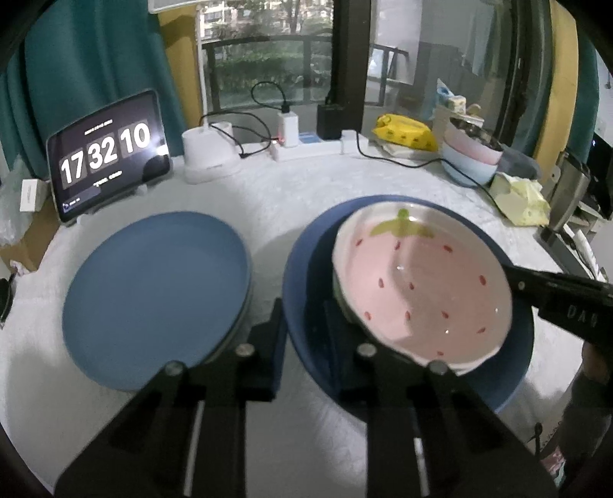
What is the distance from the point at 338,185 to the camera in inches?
13.29

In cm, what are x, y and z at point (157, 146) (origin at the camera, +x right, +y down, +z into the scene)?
(-25.4, -17.3, 32.1)

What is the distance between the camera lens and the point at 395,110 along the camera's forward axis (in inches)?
22.99

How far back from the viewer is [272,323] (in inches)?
3.81

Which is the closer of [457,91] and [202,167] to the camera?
[202,167]

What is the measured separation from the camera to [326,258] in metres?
0.141

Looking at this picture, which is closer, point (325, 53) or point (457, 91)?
point (325, 53)

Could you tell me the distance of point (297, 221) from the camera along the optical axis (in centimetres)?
27.7

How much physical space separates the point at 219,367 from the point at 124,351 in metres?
0.142

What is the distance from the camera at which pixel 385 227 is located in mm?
165

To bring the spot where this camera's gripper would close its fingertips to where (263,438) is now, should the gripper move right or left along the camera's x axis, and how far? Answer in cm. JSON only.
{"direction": "left", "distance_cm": 2.8}

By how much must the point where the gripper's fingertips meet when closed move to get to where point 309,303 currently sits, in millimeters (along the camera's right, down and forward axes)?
(3, -6, -15)

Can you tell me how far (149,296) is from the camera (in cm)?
18.3

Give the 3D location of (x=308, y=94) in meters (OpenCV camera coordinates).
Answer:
(0.010, -0.397, 0.517)

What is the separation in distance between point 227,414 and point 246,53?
61.0cm

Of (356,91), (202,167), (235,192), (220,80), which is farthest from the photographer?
(356,91)

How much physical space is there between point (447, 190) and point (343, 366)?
37.9 centimetres

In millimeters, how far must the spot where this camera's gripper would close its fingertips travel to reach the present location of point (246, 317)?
79

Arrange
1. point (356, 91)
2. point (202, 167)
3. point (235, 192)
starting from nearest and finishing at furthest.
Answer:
point (235, 192)
point (202, 167)
point (356, 91)

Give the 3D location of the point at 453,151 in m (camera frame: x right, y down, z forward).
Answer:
(0.254, -0.163, 0.320)

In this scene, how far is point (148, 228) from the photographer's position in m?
0.222

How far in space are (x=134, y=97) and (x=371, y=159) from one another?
0.461 m

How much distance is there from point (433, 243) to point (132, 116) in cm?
47.6

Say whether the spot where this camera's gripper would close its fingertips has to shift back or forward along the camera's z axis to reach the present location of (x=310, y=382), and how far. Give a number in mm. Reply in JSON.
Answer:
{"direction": "forward", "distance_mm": 20}

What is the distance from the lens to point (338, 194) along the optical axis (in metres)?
0.321

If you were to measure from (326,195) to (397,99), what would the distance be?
50.0 centimetres

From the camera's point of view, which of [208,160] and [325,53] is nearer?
[208,160]
